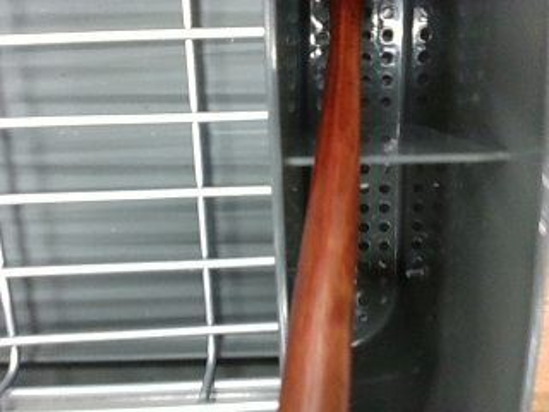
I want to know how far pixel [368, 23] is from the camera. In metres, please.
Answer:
Roughly 0.196 metres from the viewpoint.
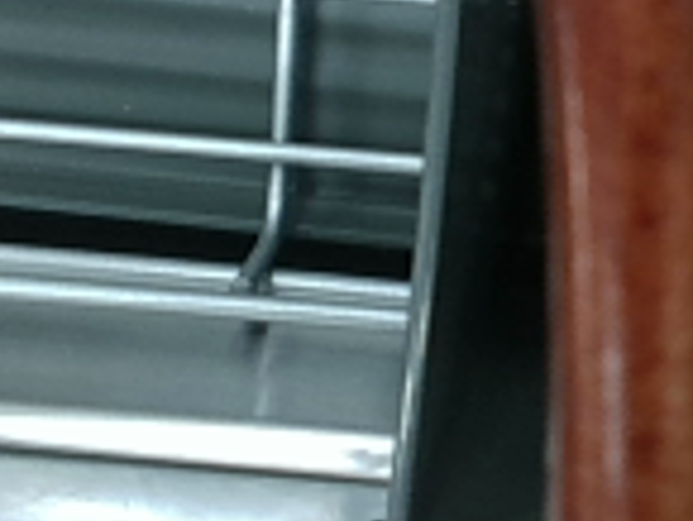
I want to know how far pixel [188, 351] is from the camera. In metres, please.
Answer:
Roughly 0.223 metres from the viewpoint.
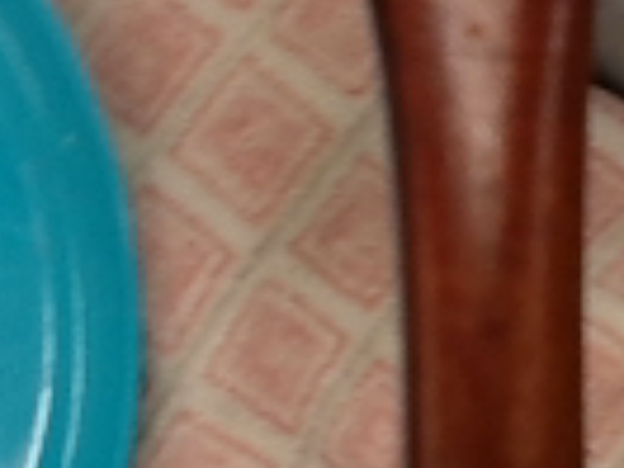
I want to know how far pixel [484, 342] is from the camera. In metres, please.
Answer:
Roughly 0.085 metres from the viewpoint.
